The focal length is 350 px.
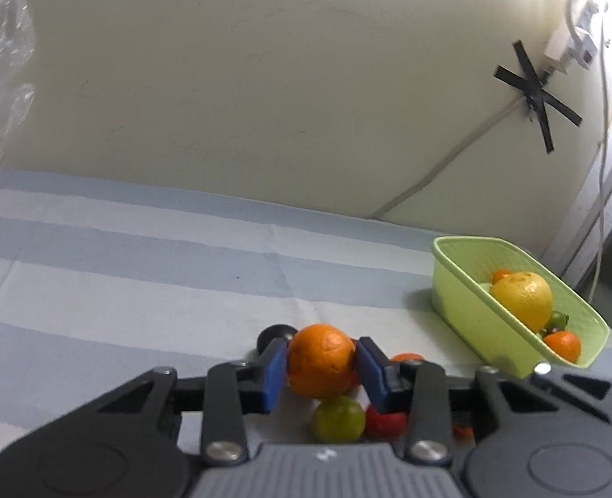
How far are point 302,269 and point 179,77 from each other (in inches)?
9.06

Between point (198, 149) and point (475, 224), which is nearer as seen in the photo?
point (198, 149)

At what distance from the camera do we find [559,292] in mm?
302

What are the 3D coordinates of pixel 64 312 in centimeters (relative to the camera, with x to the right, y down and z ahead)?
(-14.6, 3.6, 17.0)

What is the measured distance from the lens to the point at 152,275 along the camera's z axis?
0.739ft

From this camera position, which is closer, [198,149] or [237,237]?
[237,237]

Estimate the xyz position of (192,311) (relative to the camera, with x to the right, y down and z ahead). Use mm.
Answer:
(-71, 39, 207)

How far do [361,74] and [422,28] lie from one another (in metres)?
0.095

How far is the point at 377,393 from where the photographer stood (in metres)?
0.108

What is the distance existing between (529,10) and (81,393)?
597mm

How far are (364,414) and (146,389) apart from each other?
10.1cm

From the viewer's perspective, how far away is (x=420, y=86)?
364mm

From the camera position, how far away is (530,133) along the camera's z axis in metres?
0.427

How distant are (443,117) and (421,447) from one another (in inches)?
16.50

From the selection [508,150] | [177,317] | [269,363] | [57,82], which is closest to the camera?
[269,363]

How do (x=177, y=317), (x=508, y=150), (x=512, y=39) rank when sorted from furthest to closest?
(x=508, y=150) → (x=512, y=39) → (x=177, y=317)

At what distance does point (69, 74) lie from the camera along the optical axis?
26.6cm

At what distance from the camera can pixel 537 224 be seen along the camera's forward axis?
54.1 centimetres

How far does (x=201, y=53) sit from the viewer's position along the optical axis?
298mm

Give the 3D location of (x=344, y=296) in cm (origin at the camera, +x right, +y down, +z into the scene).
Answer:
(3.0, 3.7, 26.8)

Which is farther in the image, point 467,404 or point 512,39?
point 512,39

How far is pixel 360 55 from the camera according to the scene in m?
0.332

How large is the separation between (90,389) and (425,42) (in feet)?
1.433
